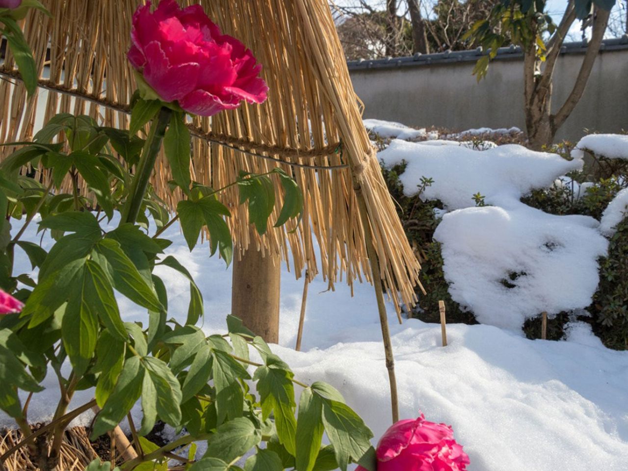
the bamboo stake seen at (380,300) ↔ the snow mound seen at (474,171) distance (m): 1.94
